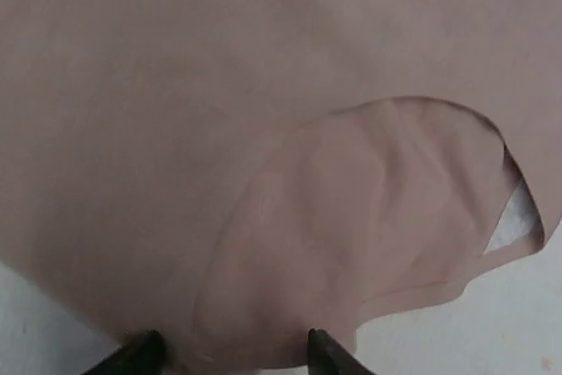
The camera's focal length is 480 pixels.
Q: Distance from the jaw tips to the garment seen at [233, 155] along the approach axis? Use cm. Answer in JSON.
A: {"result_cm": 4.5}
